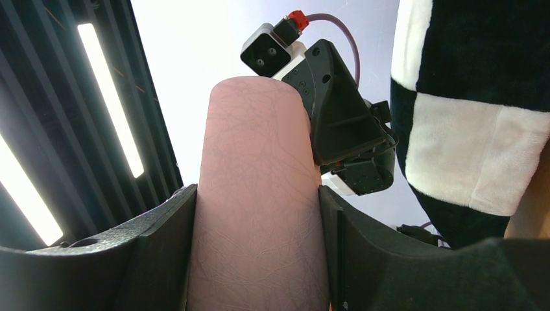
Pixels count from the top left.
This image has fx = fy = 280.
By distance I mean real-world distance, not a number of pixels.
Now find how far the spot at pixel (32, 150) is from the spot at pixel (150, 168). 1.04 m
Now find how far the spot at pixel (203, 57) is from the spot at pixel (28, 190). 1.57 m
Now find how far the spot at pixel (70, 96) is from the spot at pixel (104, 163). 0.55 m
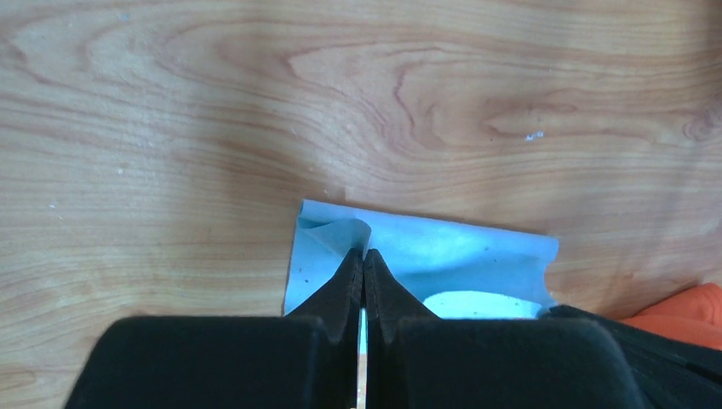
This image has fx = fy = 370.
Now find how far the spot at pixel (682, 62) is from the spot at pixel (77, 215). 0.26 m
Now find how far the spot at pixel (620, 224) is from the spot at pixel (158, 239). 0.24 m
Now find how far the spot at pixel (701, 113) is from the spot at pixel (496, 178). 0.13 m
